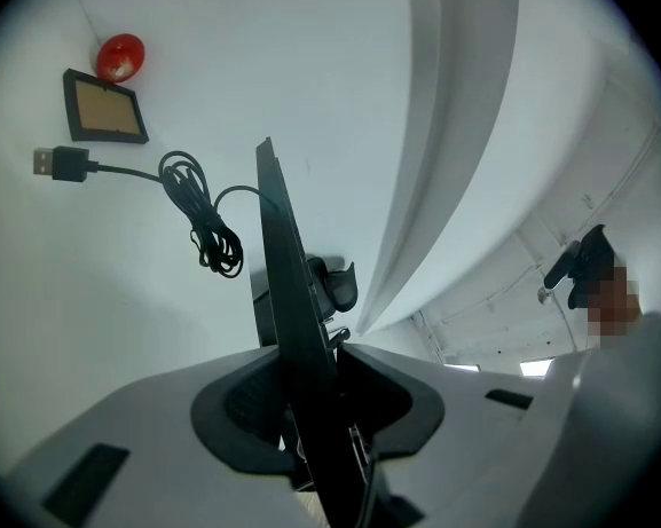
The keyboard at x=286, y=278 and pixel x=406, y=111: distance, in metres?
approximately 0.478 metres
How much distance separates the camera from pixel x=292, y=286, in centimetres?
approximately 10.4 centimetres
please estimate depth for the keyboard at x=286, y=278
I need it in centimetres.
approximately 10.6 centimetres
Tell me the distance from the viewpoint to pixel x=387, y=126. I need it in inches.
approximately 13.6 inches
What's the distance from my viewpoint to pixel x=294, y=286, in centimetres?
approximately 10.4 centimetres
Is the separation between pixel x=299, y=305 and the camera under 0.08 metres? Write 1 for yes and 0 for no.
0
